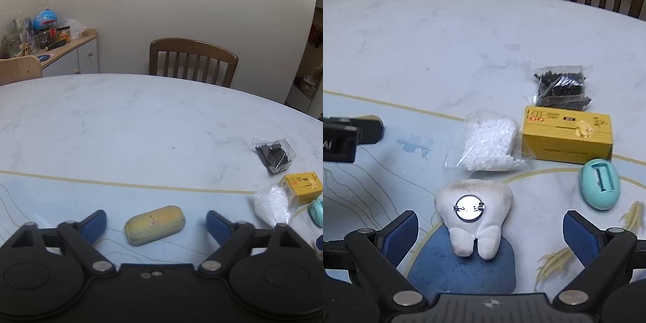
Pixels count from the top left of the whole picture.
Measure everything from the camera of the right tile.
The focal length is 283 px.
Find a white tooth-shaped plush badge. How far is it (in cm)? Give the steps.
Pixel: (474, 218)
Edge pixels: (439, 213), (502, 222)
Span in pixels = sqrt((502 - 439)^2 + (222 - 213)^2) = 64 px
Real span ≈ 4.3 cm
Distance from the camera = focal length * real span / span in pixels = 283 * 4.3 / 64 = 19.0 cm
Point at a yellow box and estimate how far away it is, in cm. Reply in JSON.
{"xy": [567, 134], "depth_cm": 20.5}
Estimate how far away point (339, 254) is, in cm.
7.9
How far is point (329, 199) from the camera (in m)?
0.21
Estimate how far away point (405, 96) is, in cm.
28.2
